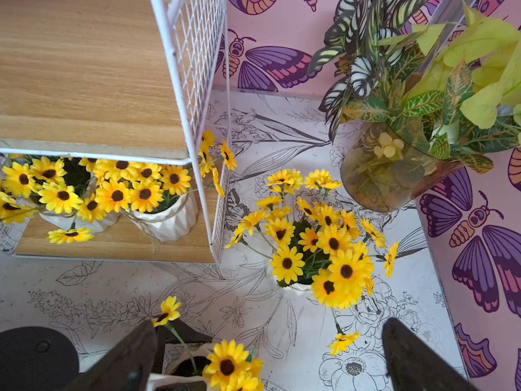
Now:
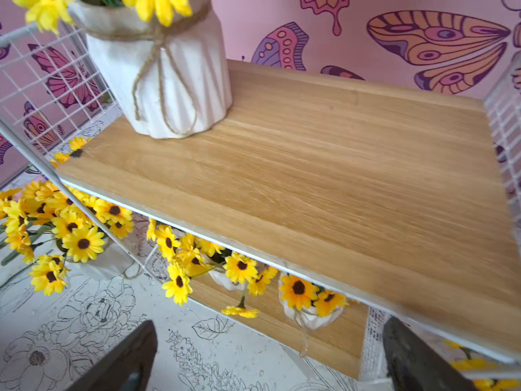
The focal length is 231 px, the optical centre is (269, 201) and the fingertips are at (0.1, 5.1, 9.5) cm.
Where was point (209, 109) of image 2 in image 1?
out of view
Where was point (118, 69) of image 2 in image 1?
out of view
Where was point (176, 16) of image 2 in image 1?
out of view
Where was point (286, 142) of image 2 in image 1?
[21, 48]
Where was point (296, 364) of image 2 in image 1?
[167, 271]
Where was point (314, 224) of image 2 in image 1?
[35, 108]
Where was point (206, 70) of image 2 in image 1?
out of view
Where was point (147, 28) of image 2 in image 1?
out of view
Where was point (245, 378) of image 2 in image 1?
[120, 299]
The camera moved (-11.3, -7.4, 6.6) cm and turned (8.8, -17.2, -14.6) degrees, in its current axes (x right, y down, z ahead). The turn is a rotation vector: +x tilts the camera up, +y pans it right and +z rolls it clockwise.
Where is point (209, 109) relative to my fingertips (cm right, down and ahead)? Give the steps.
Same point in image 1: out of view, so can't triangulate
Estimated depth ≈ 17.7 cm
Right of the camera ≈ -4.6 cm
Down from the camera ≈ -6.6 cm
Offset = (right, down, depth) - fingertips = (-4.6, -6.6, 17.7) - (0.1, 5.1, 9.5) = (-4.7, -11.7, 8.2) cm
Between the fingers? no
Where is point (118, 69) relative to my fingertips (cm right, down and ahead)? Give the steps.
Same point in image 1: out of view, so can't triangulate
Estimated depth ≈ 14.4 cm
Right of the camera ≈ -9.4 cm
Down from the camera ≈ -7.7 cm
Offset = (right, down, depth) - fingertips = (-9.4, -7.7, 14.4) - (0.1, 5.1, 9.5) = (-9.5, -12.8, 4.9) cm
Between the fingers? no
